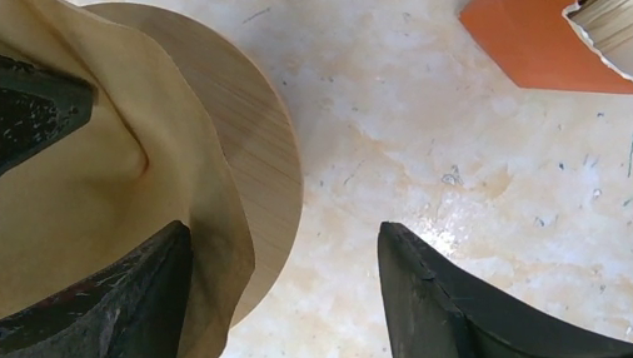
Query: What's the distance from my viewpoint to the spot at 514,218? Use centimetres. Roughly is fine.
Result: About 32 centimeters from the camera.
Query: Relative to the camera, is the spot at 153,259 nearer than the spot at 432,155?
Result: Yes.
Query: I'd like to know the distance between the spot at 153,259 and the spot at 259,81. Use centimetres. Roughly is fine.
Result: Around 8 centimeters.
Query: Has the spot at 390,145 got more than 20 centimeters of space between it and the camera?
Result: Yes.
Query: Give me the range from the camera to the spot at 259,81. Use centimetres. Roughly is fine.
Result: Roughly 17 centimeters from the viewpoint.
Query: Say how far the spot at 432,155 is from the spot at 514,218. Use centimetres. Roughly is fine.
Result: About 6 centimeters, straight-line.
